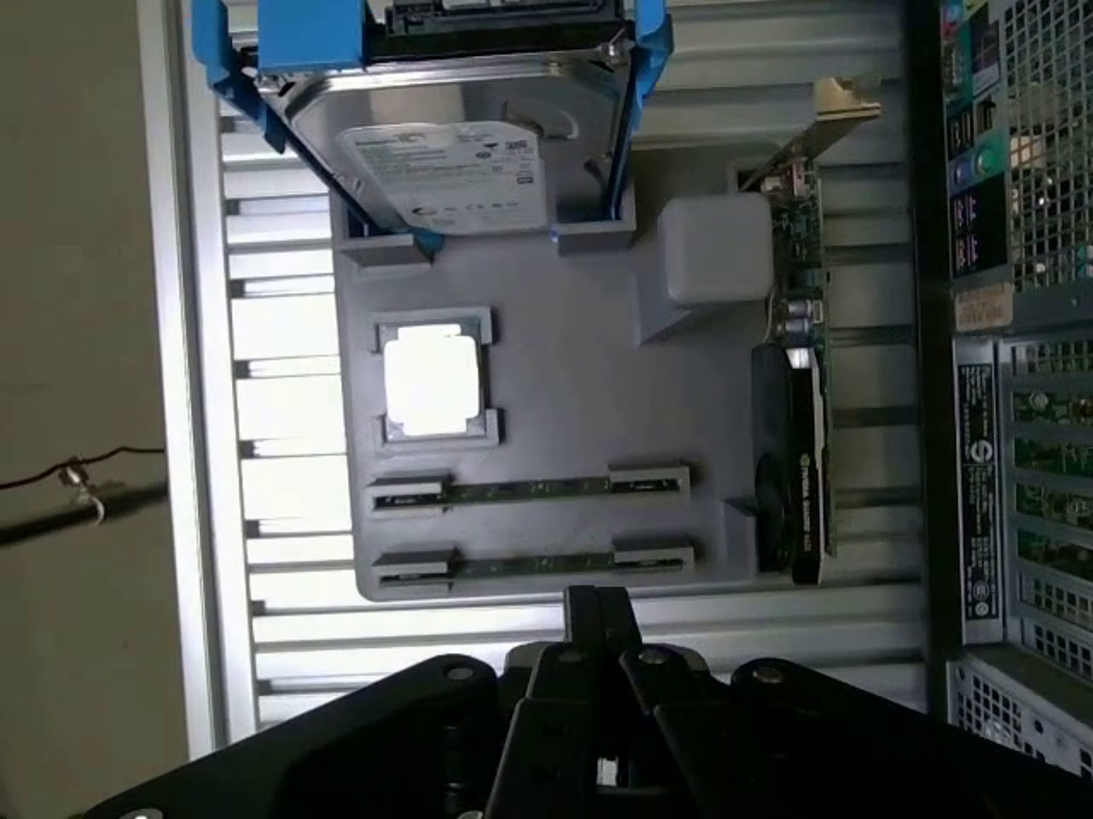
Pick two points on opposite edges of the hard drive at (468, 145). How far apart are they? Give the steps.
True size: about 9.6 cm
Opposite edges: (321, 157), (619, 133)
Size in pixels = sqrt((619 - 321)^2 + (157 - 133)^2) = 299 px
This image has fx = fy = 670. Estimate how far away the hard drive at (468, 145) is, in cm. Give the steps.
Depth = focal length * true size / size in pixels = 670 * 9.6 / 299 = 21.5 cm
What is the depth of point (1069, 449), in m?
0.265
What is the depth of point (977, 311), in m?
0.287
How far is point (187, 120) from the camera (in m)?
0.330
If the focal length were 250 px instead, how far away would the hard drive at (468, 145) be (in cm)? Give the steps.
Depth = focal length * true size / size in pixels = 250 * 9.6 / 299 = 8.0 cm
